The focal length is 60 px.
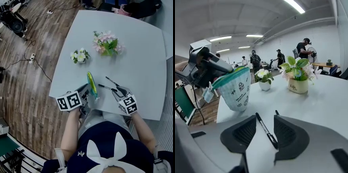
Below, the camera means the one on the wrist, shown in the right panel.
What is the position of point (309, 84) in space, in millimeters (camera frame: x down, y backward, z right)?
(-15, -374, 359)

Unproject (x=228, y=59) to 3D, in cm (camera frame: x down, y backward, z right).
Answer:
(-242.2, -482.0, -298.7)

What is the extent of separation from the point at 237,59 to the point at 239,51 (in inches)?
33.28

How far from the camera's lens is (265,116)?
0.218 metres

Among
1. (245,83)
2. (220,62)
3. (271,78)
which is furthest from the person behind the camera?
(271,78)

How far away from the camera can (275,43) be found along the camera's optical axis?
13.235ft

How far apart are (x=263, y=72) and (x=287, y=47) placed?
4.284 metres

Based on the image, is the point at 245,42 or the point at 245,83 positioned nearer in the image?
the point at 245,83

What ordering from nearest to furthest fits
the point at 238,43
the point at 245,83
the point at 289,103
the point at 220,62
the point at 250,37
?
the point at 220,62, the point at 245,83, the point at 289,103, the point at 250,37, the point at 238,43

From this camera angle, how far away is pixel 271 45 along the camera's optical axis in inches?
174.61

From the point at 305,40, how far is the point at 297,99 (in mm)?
2073

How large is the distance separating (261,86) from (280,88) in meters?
0.133

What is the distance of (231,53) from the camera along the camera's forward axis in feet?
15.771

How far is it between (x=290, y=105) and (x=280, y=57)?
3812 millimetres

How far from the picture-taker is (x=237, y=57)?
5.080m

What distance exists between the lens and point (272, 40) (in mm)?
4193

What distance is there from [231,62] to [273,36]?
4127 millimetres

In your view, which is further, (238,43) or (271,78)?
(238,43)

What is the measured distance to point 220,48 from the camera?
166.05 inches

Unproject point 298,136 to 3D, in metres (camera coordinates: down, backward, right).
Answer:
(0.049, -0.042, 0.035)

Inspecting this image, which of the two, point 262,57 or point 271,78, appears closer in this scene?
point 271,78

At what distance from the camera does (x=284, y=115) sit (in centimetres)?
20.3

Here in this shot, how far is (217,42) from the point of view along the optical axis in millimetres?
3418
